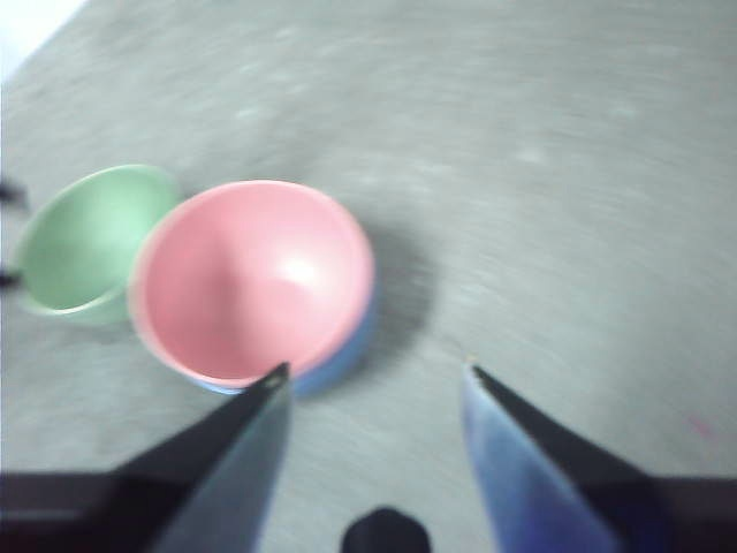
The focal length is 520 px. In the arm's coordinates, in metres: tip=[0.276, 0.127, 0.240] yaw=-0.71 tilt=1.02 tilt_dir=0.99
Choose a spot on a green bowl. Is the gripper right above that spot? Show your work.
Green bowl: pixel (81, 244)
Where the gripper would land: (450, 538)
Gap right in the picture ≈ -0.313 m
Gap up in the picture ≈ 0.244 m
Picture right, in the arm's axes = (cos(yaw), sin(yaw)) = (cos(-0.71), sin(-0.71)) = (0.758, -0.652)
Picture up, in the arm's axes = (-sin(yaw), cos(yaw)) = (0.652, 0.758)
Move = gap right · picture right + gap up · picture up = -0.313 · (0.758, -0.652) + 0.244 · (0.652, 0.758) = (-0.078, 0.389) m
New position = tip + move = (0.276, 0.127) + (-0.078, 0.389) = (0.198, 0.516) m
Distance to move = √((-0.078)² + 0.389²) = 0.397 m
Lined up (within 0.02 m)? 0.397 ≥ 0.02, so no
